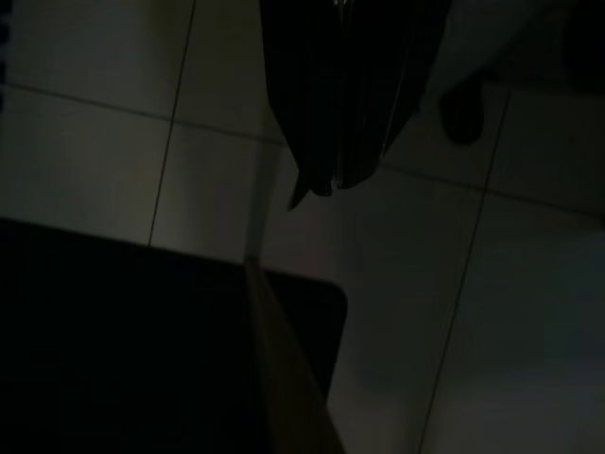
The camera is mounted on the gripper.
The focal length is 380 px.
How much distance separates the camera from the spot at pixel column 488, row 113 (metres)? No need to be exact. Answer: 0.66
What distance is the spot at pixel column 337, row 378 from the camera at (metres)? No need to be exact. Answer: 0.73
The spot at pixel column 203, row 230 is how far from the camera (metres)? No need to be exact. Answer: 0.68
